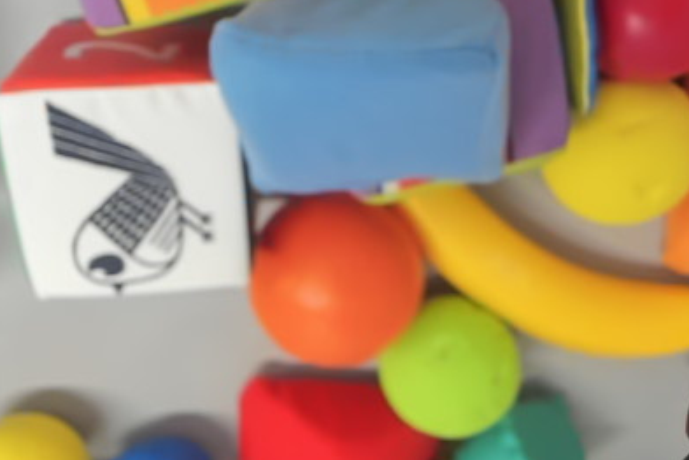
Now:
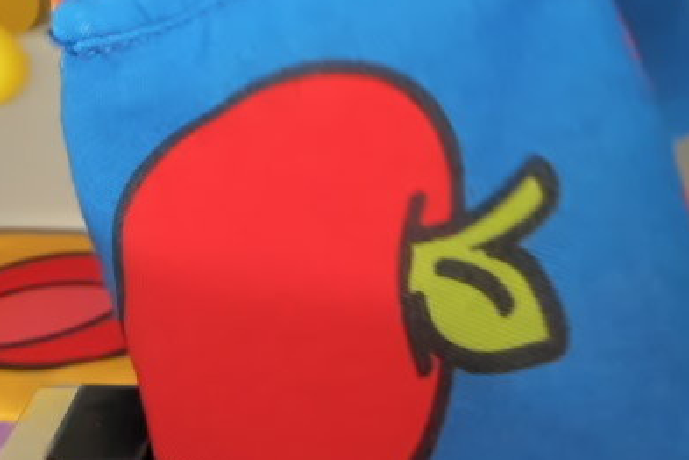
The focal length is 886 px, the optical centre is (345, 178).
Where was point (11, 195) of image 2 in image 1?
out of view
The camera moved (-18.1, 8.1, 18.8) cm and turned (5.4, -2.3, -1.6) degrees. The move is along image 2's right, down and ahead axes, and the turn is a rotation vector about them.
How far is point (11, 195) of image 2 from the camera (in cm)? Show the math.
Match in image 1: out of view, so can't triangulate
Estimated depth ≈ 21.3 cm
